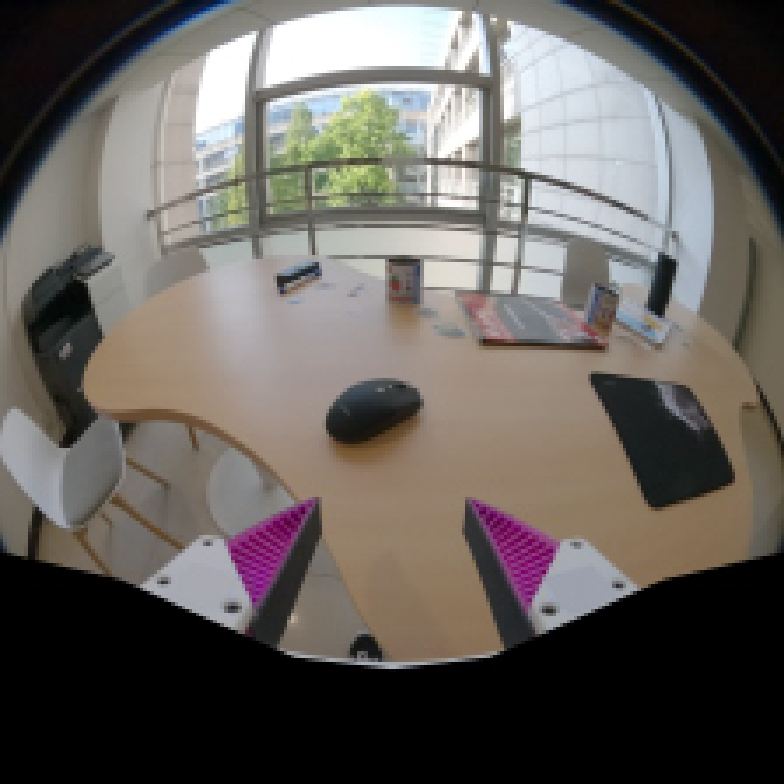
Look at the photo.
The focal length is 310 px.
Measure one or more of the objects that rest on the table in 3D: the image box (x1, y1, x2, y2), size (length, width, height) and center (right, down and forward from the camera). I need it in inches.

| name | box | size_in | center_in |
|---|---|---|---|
| black computer mouse | [326, 378, 424, 444] | [3.9, 2.1, 1.4] | [-0.8, 0.8, 12.9] |

